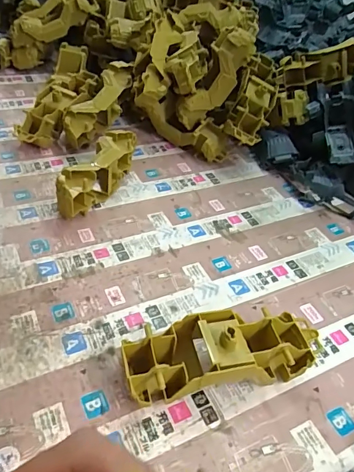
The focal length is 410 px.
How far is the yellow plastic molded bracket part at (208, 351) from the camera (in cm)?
36.5
